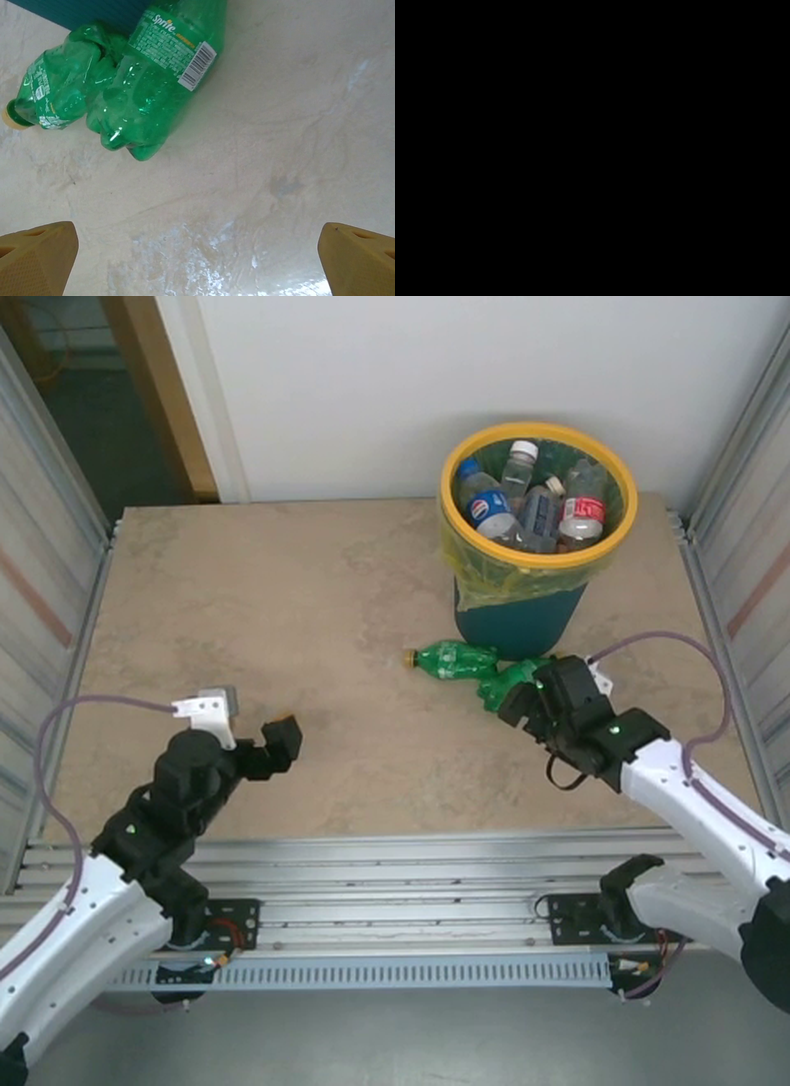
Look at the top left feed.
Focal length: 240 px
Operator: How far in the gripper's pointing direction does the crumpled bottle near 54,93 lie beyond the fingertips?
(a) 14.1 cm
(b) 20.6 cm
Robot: a
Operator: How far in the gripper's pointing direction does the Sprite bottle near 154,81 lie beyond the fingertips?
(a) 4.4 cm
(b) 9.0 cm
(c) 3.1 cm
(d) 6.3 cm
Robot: b
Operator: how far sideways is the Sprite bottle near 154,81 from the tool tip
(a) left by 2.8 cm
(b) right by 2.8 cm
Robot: a
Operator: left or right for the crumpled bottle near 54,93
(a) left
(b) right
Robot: a
